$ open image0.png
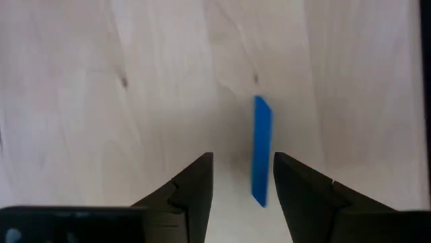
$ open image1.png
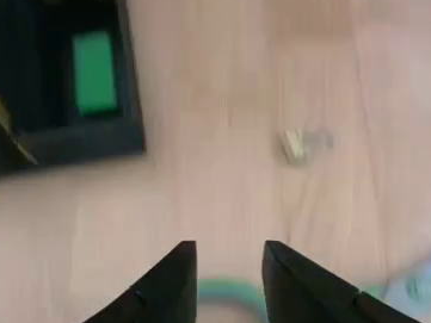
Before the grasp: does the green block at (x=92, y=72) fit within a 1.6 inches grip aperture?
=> yes
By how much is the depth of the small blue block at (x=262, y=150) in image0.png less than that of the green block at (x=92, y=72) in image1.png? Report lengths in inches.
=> 3.4 inches
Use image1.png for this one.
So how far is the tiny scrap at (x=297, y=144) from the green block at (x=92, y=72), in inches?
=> approximately 4.3 inches
